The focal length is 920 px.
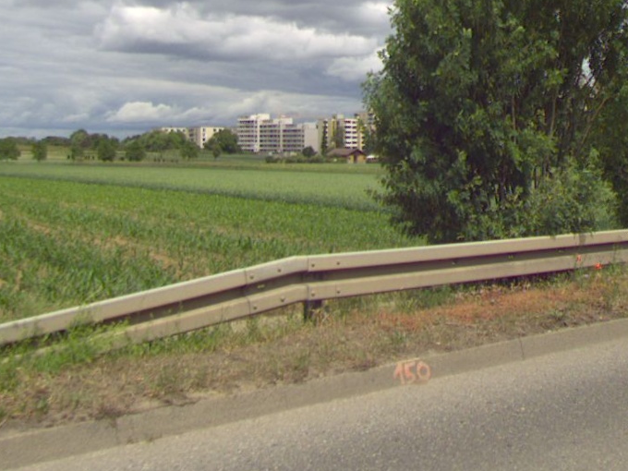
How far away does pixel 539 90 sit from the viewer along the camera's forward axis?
317 inches

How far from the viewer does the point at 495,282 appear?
27.1ft

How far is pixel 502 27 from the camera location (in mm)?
8055

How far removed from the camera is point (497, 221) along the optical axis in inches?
318

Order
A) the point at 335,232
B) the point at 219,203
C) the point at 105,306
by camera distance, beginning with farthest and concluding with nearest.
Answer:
the point at 219,203
the point at 335,232
the point at 105,306

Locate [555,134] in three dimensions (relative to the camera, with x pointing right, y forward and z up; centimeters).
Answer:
(234, 862, 93)

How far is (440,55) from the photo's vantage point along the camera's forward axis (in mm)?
7942

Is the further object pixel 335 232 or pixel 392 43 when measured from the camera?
pixel 335 232

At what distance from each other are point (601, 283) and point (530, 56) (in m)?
2.01

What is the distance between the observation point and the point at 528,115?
30.5 feet

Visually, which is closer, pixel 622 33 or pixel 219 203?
pixel 622 33

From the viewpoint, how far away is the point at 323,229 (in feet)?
94.1

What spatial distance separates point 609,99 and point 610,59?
38 centimetres

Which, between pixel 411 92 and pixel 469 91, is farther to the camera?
pixel 411 92

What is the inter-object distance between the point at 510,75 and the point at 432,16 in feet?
2.78

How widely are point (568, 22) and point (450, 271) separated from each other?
289 centimetres

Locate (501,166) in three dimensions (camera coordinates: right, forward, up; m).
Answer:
(1.72, 8.24, 0.60)

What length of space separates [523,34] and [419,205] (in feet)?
6.48

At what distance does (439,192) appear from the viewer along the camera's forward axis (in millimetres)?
8048

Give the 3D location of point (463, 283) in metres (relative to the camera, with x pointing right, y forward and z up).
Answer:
(1.37, 8.28, -0.42)

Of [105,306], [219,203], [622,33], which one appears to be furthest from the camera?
[219,203]

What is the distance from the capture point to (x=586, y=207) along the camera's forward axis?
8170 millimetres

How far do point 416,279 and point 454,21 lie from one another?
2.23 metres
